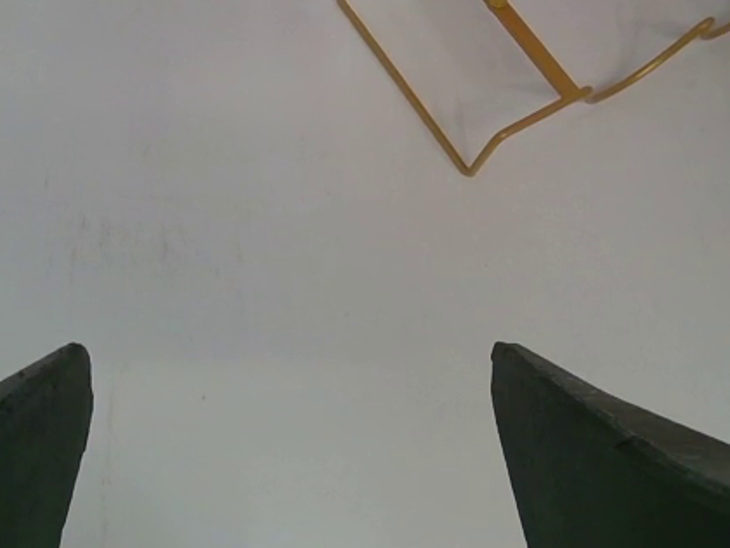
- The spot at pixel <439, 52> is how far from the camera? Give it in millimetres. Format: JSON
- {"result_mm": 442}
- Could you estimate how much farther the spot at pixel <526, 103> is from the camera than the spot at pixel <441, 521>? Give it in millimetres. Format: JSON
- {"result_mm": 96}
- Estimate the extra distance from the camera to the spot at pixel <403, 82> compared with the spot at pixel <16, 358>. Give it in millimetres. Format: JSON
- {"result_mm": 95}
